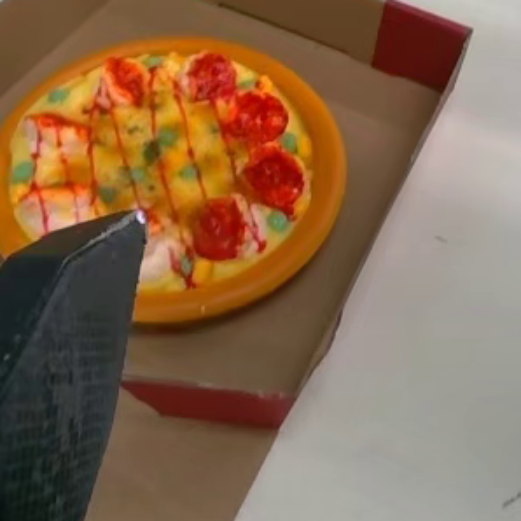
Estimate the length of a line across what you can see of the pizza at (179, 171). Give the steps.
Physical span: about 13.4 cm
Endpoints: (5, 182), (309, 164)
Apparent span = sqrt((309 - 5)^2 + (182 - 164)^2) = 305 px
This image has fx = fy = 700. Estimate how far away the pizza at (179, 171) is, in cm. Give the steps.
Depth = focal length * physical span / apparent span = 700 * 13.4 / 305 = 30.8 cm
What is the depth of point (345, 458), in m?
0.26
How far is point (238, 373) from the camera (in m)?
0.27
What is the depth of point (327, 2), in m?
0.38
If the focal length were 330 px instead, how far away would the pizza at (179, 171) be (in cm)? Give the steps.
Depth = focal length * physical span / apparent span = 330 * 13.4 / 305 = 14.5 cm
